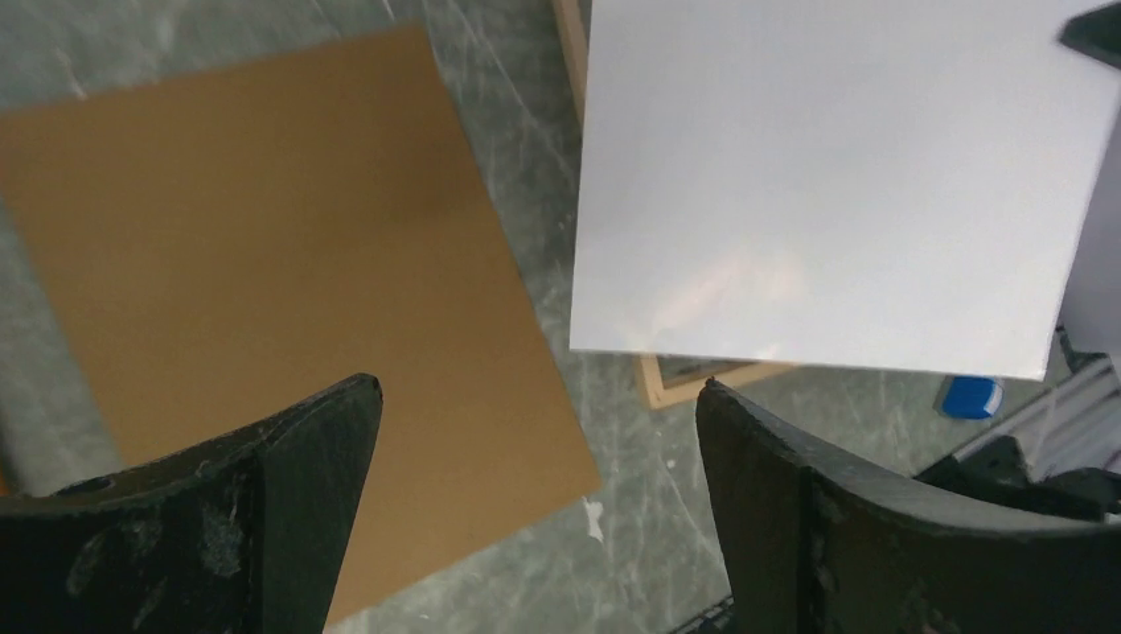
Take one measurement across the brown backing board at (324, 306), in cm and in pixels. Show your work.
Real size ≈ 30.5 cm
Opposite edges: (95, 398), (503, 236)
Size in the image = √((503 - 95)² + (398 - 236)²) = 439 px
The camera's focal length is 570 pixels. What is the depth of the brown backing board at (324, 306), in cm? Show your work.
Depth = focal length × real size / size in the image = 570 × 30.5 / 439 = 39.6 cm
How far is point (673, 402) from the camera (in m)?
0.482
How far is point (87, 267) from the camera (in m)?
0.381
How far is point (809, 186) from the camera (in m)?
0.327
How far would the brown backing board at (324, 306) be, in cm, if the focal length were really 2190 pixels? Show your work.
Depth = focal length × real size / size in the image = 2190 × 30.5 / 439 = 152.2 cm
